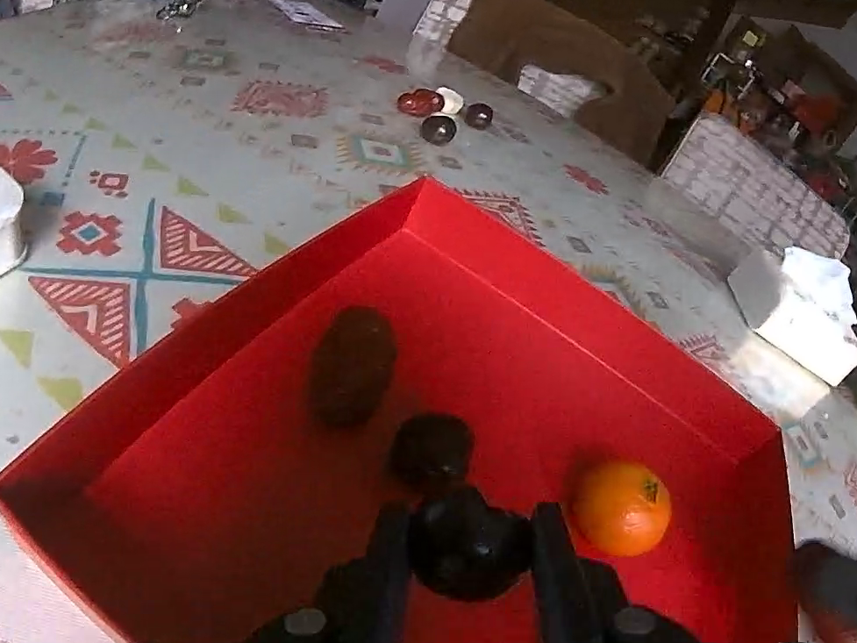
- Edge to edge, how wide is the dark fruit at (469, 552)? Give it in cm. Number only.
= 2.7
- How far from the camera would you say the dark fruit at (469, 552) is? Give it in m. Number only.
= 0.107
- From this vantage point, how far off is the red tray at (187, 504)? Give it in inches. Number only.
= 5.2
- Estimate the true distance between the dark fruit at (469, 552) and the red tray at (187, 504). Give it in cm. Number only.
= 8.3
